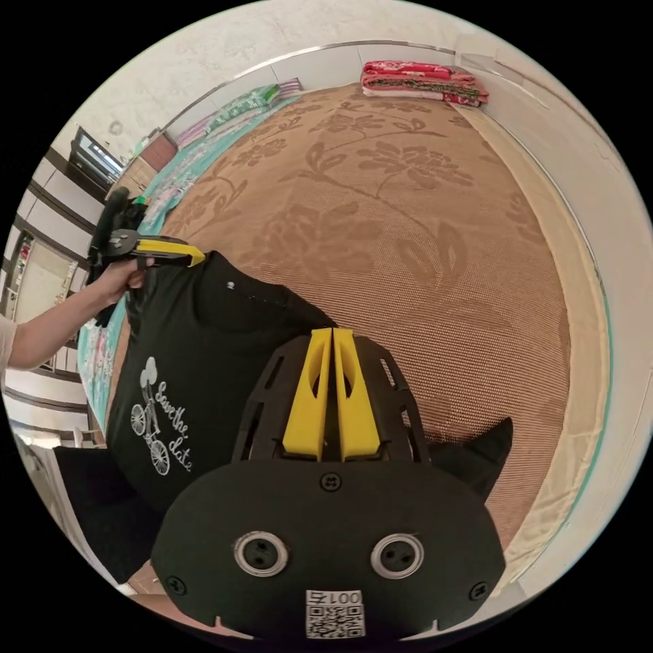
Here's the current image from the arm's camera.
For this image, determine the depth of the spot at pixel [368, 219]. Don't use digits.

Twenty centimetres

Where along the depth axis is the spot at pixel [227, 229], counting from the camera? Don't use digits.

Twenty-seven centimetres

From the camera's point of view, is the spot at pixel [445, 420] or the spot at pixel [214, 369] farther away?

The spot at pixel [214, 369]

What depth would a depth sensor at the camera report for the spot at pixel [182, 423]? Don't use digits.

Twenty centimetres

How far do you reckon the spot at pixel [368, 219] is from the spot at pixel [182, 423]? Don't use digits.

Thirty-five centimetres

